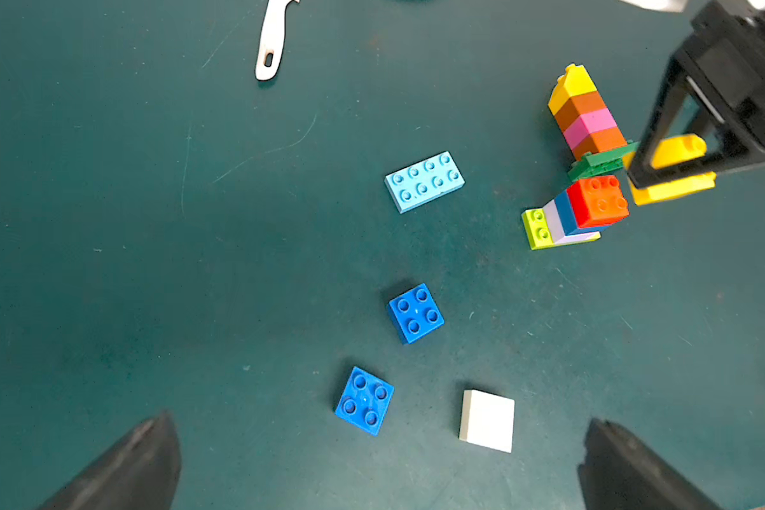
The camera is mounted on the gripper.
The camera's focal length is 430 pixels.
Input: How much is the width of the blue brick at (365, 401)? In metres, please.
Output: 0.032 m
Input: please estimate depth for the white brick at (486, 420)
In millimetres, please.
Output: 299 mm
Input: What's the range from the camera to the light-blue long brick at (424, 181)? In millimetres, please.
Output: 368 mm
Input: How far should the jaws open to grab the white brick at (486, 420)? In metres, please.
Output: 0.037 m
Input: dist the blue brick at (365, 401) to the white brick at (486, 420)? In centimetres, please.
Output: 8.6 cm
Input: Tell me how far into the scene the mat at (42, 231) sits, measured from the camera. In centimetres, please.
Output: 32.0 cm
